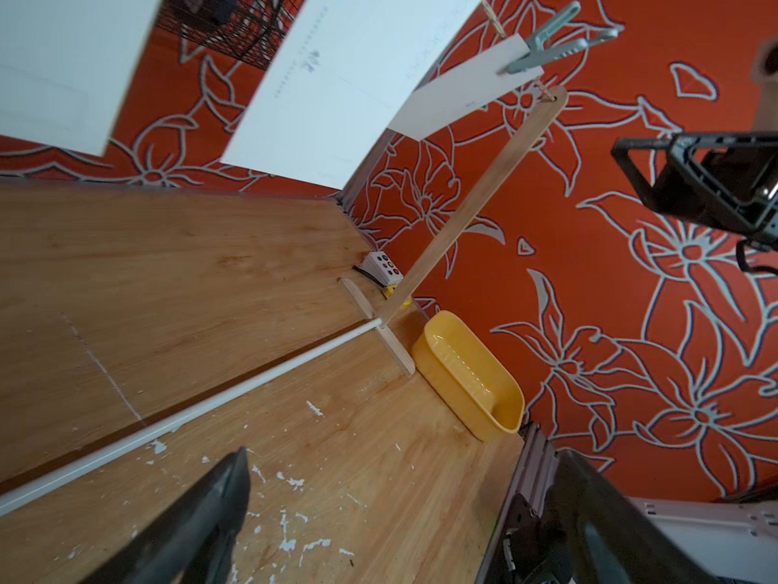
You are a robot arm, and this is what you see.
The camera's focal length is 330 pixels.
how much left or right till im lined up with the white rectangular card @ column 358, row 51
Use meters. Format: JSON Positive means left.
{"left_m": 0.024}
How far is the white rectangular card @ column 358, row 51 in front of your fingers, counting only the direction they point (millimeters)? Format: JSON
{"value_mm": 139}
